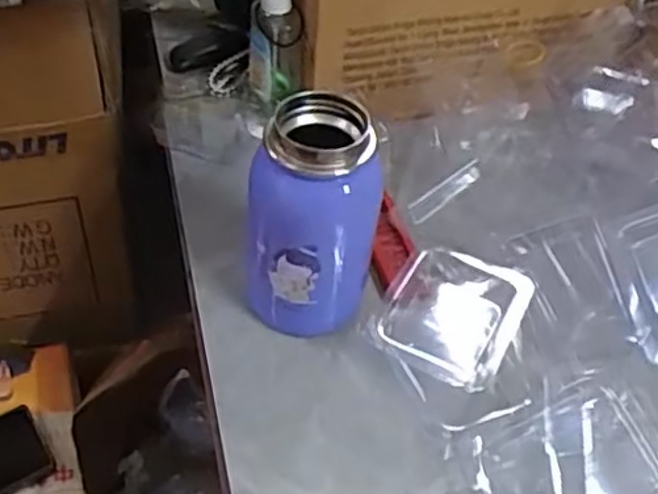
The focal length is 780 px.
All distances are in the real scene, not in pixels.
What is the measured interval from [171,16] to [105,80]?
0.139 m

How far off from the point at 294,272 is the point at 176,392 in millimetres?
405

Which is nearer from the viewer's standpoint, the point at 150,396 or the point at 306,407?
the point at 306,407

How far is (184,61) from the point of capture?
27.45 inches

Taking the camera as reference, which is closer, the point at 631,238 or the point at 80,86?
the point at 631,238

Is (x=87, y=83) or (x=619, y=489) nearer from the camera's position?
(x=619, y=489)

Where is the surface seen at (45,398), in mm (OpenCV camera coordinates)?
(-286, 153, 774)

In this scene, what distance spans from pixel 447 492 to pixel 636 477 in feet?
0.352

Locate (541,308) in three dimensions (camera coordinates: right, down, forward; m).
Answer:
(0.135, 0.039, 0.507)

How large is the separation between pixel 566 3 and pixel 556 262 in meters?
0.235

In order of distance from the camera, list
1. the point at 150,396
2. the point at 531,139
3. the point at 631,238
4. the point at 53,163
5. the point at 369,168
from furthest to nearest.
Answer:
the point at 150,396 → the point at 53,163 → the point at 531,139 → the point at 631,238 → the point at 369,168

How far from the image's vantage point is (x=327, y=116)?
0.432 m

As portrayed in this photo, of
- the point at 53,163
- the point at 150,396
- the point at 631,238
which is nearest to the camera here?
the point at 631,238

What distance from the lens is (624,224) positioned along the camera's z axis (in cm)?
49.4

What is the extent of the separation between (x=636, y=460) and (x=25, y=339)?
63.0cm

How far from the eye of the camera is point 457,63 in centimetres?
63.6

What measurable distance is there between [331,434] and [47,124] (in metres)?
0.373

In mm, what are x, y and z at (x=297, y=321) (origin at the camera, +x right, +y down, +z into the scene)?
(-20, 46, 483)

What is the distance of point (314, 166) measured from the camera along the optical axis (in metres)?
0.400

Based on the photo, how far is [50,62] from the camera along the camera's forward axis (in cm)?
60.3

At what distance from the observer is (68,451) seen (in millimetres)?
721

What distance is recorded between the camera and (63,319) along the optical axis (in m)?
0.826

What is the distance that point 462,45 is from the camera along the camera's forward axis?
2.060 feet
